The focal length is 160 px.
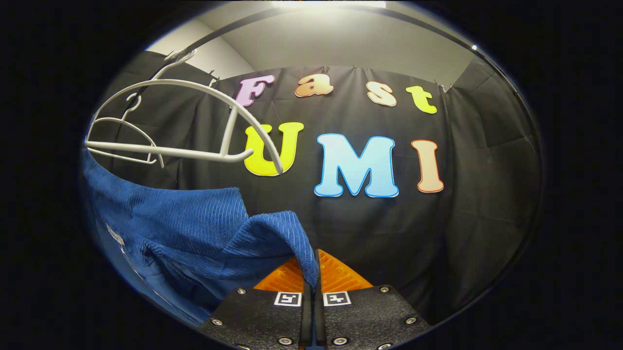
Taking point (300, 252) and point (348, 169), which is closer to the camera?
point (300, 252)

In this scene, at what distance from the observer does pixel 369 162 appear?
2.039 feet

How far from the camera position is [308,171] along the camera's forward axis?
2.118 ft

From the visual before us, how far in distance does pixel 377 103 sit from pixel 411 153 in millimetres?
347

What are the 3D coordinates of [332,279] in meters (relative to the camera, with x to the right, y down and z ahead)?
(0.014, 0.079, 0.085)

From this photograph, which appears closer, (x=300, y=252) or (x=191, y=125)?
(x=300, y=252)

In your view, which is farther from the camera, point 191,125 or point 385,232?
point 191,125

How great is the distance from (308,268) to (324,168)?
1.834 ft

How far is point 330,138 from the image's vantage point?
0.664m

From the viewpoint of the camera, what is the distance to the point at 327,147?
2.154ft

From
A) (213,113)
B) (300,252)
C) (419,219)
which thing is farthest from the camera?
(213,113)

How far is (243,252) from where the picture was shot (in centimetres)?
13.3

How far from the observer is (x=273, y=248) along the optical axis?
0.459 feet

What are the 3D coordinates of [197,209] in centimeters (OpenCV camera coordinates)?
(-13.3, 4.1, 14.1)

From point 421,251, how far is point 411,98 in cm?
96.4

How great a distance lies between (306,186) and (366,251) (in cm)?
40.0

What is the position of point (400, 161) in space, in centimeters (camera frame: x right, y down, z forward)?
(39.0, -8.5, 61.0)

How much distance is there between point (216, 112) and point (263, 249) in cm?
103.4

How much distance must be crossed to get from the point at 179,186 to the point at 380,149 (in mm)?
1119

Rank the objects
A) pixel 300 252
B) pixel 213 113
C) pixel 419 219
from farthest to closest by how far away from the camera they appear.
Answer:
pixel 213 113, pixel 419 219, pixel 300 252

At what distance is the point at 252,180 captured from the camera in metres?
0.658

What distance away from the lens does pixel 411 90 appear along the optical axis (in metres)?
0.698

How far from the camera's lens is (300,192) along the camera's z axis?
2.074 feet
